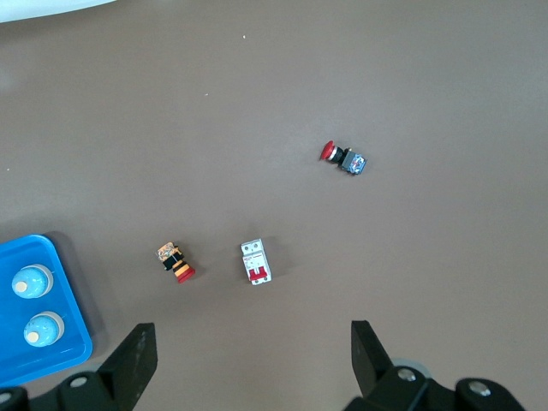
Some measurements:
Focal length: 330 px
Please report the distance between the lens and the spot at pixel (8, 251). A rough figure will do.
62 centimeters
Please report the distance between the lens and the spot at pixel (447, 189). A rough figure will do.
64 centimeters
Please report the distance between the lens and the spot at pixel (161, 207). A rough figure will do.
64 centimeters
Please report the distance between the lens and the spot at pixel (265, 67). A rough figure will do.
62 centimeters
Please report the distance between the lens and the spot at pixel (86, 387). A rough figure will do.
10 centimeters
